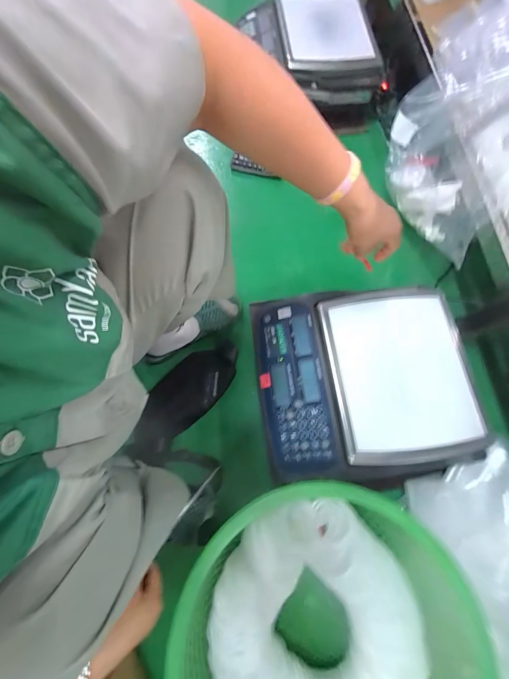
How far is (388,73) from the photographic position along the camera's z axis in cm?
81.2

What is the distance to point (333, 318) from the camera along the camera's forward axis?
51.1 cm

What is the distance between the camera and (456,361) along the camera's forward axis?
0.48 meters

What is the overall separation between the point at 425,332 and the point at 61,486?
556 mm

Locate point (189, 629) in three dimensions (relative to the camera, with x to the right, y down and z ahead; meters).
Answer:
(-0.097, 0.432, 0.407)

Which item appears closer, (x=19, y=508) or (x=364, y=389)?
(x=19, y=508)

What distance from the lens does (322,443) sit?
46.7 cm

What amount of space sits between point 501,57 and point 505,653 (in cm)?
94.8

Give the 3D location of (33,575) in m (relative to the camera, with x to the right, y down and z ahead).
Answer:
(-0.141, 0.151, 0.175)

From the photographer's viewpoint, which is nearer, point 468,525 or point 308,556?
point 308,556

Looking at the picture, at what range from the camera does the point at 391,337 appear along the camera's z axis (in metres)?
0.51

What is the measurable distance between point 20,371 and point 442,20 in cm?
115.9

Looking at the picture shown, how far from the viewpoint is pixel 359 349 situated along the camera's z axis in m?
0.51

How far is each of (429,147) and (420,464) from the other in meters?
0.64

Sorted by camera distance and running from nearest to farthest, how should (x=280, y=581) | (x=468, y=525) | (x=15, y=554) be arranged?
(x=15, y=554) < (x=280, y=581) < (x=468, y=525)

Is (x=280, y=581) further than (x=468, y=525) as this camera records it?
No

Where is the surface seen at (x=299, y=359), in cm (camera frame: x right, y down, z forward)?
(8.5, 3.8, 51.6)

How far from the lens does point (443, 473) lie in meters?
0.50

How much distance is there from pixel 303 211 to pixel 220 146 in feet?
0.92

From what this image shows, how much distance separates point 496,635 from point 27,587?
639 millimetres

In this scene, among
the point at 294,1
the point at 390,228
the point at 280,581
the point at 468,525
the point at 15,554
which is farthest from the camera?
the point at 294,1

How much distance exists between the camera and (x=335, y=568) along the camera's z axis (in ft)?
1.30

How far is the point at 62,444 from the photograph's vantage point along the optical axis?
0.703ft
